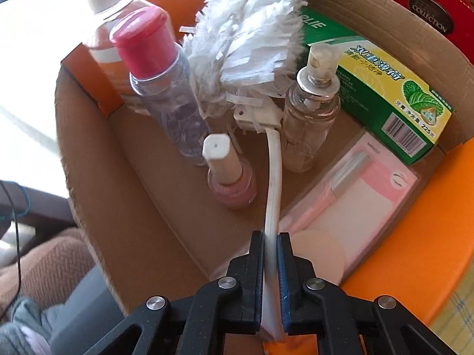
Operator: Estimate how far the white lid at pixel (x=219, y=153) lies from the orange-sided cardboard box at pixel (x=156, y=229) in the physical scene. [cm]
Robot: Around 8.1 cm, point to point.
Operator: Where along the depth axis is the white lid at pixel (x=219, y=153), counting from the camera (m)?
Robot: Approximately 0.106 m.
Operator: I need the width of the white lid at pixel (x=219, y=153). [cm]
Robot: The white lid at pixel (x=219, y=153): about 1.5 cm.
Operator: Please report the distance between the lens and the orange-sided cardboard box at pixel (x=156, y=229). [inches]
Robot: That's 5.7 in.
